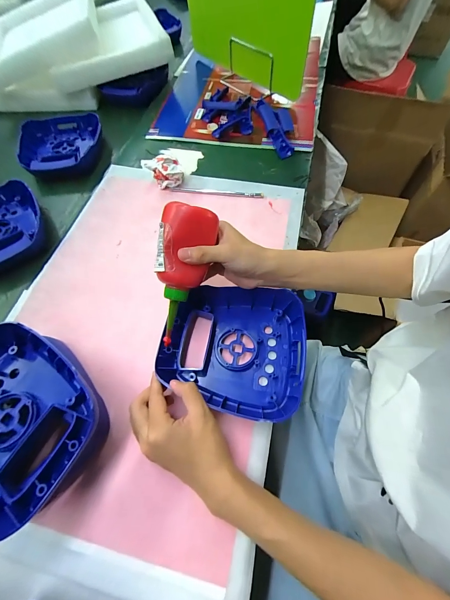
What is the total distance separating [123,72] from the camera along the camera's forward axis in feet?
2.047

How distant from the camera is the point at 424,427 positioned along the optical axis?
1.042ft

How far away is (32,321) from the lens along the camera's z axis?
39.6 centimetres

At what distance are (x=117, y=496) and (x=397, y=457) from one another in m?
0.329

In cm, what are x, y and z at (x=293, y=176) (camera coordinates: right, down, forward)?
(14.0, -25.1, 55.1)

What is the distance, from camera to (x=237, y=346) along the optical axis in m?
0.366

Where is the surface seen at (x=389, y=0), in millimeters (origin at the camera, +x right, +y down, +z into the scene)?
(629, -1147, 1036)

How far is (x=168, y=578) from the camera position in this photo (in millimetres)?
265

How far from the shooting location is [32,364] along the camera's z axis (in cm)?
32.4

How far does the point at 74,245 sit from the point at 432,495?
1.902ft

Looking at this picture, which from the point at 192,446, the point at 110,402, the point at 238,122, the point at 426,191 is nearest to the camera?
the point at 192,446

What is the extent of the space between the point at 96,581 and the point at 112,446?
0.117 m

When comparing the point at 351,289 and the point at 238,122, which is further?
the point at 238,122

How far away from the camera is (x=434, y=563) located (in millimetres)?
284

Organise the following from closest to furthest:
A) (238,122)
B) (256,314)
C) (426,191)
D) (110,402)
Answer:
(110,402)
(256,314)
(238,122)
(426,191)

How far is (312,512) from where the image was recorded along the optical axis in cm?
37.0

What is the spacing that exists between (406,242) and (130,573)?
1.222 meters

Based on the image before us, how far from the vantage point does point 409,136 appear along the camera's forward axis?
107.6cm

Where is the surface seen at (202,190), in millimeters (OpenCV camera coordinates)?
(-44, -210, 520)

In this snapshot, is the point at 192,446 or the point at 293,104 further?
the point at 293,104

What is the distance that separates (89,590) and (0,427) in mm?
182

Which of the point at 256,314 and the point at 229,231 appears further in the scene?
the point at 256,314

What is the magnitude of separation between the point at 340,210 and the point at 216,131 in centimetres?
64.4
